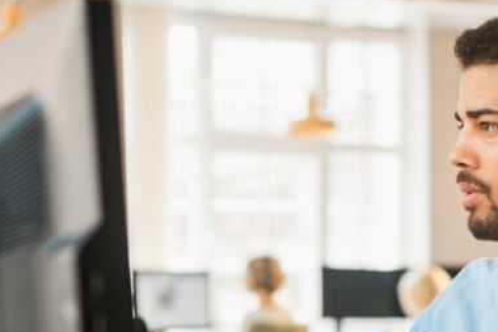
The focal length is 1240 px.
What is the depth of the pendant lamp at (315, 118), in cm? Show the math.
Edges: (288, 126), (336, 126)
True size ≈ 28.0 cm
Size in pixels = 336 − 288 = 48 px
Depth = focal length × true size ÷ size in pixels = 1240 × 28.0 ÷ 48 = 723.3 cm
